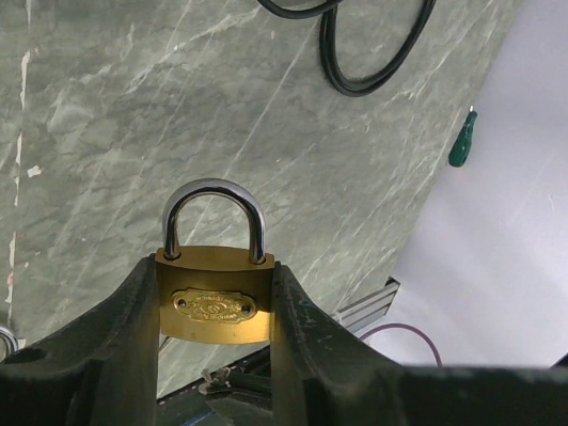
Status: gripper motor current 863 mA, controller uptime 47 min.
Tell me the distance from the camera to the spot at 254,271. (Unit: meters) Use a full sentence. The spot at 254,271 is at a depth of 0.137 m.
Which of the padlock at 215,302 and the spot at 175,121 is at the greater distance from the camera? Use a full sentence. Of the padlock at 215,302 and the spot at 175,121, the one with the larger depth is the spot at 175,121.
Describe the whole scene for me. Dark gripper fingers hold a brass padlock with a shiny metal shackle over a grey, marble-patterned surface. A loop of black cable lies near the top, and a green-handled object sits at the right by the edge of the surface. A pale area fills the right side, with a thin purple-looking cord lower down.
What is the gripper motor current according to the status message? The gripper motor current is 863 mA.
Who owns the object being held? I can't tell who owns it from the photo.
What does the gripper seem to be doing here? It seems to be picking up or holding a brass padlock between its dark fingers.
